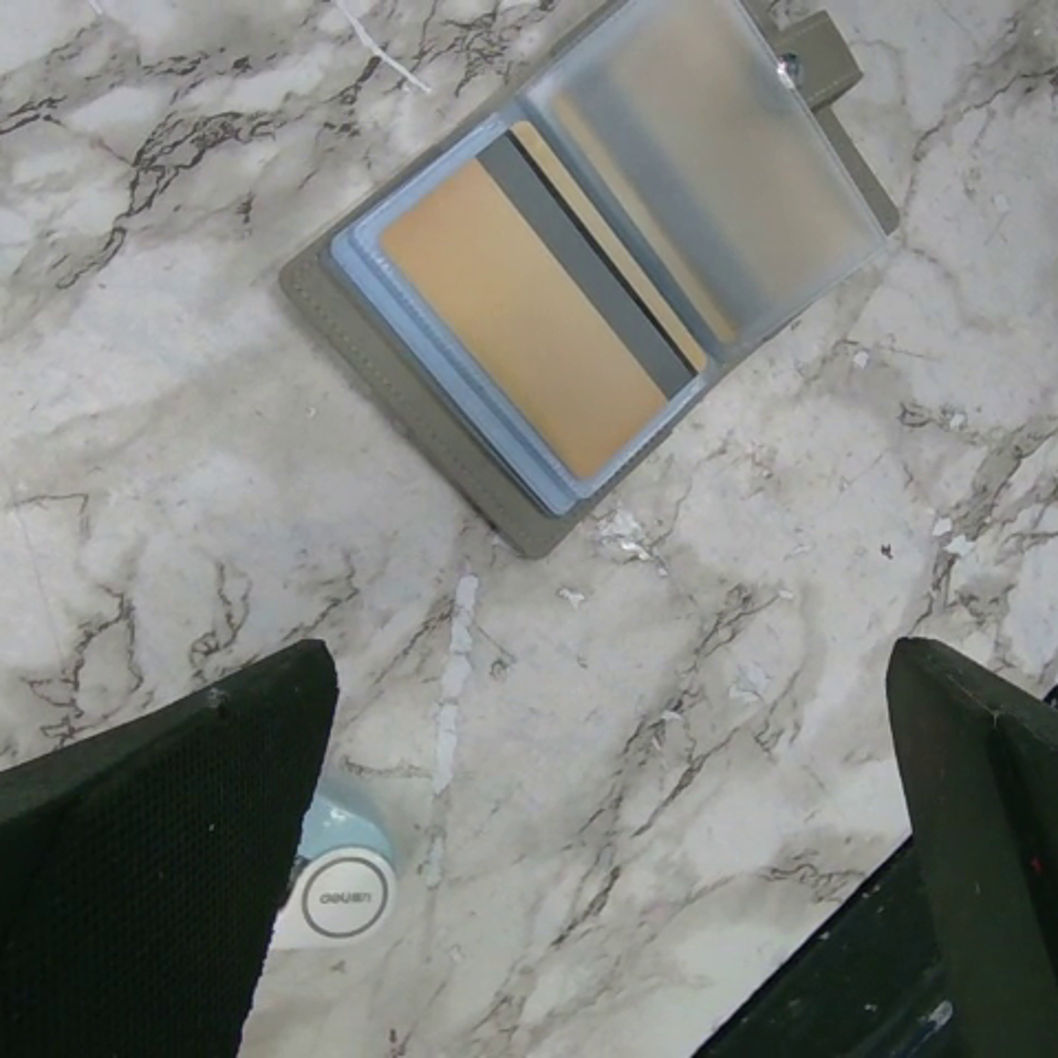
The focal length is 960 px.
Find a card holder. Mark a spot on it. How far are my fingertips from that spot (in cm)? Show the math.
Where the fingertips would meet: pixel (610, 660), depth ~ 14.9 cm
Card holder: pixel (547, 287), depth ~ 26.3 cm
Ahead = object depth - fingertip depth = 26.3 - 14.9 = 11.4 cm
Right of the fingertips ~ -2.3 cm
Down from the fingertips ~ -8.8 cm
Distance = sqrt(ahead**2 + right**2 + down**2) = sqrt(11.4**2 + (-2.3)**2 + (-8.8)**2) = 14.6 cm
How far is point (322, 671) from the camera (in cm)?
14.4
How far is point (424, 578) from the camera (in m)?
0.269
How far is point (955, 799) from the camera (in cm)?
11.9
